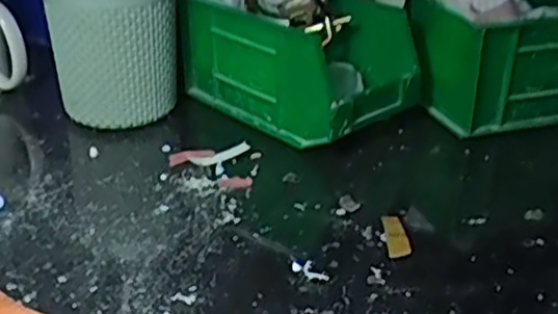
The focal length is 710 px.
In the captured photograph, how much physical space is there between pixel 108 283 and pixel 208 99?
0.234 m

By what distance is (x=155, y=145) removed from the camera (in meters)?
0.518

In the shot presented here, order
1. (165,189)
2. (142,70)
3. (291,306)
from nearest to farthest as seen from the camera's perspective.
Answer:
(291,306)
(165,189)
(142,70)

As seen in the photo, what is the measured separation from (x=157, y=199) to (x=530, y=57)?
0.292m

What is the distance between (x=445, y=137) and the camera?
532 millimetres

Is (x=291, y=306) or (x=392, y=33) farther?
(x=392, y=33)

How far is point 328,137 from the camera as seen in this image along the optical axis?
483 millimetres

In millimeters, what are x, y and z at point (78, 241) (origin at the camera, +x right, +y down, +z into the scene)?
(-117, 49, 412)

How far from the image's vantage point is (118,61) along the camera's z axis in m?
0.508

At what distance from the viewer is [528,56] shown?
0.529 m

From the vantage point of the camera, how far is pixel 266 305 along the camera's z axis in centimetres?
36.6

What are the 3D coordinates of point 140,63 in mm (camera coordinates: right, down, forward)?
(-100, -68, 516)

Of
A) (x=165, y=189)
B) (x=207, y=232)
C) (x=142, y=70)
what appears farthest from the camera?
(x=142, y=70)

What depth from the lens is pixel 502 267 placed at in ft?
1.284

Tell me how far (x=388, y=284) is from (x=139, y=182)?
18.3 centimetres

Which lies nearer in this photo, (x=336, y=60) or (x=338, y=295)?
(x=338, y=295)

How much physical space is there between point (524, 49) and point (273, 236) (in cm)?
24.0

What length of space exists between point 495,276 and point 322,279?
0.092 metres

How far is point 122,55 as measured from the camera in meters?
0.508

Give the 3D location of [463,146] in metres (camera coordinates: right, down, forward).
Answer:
(0.132, -0.008, 0.513)

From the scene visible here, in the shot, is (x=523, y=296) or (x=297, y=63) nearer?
(x=523, y=296)

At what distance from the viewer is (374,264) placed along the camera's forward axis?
1.285 feet

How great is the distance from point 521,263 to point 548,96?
181mm
